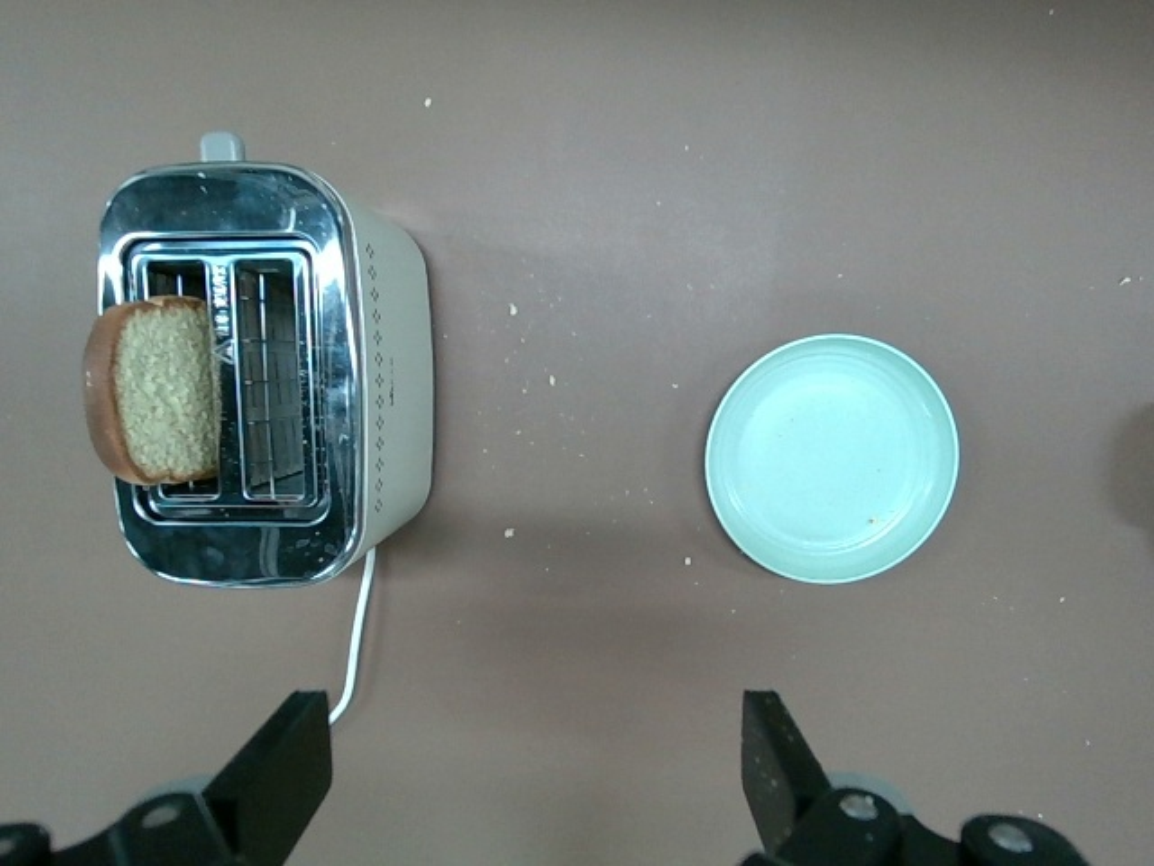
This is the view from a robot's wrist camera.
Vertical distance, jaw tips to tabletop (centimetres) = 41.7
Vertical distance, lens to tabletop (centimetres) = 57.3
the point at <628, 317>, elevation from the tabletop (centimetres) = 0.0
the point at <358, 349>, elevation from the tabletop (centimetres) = 17.7
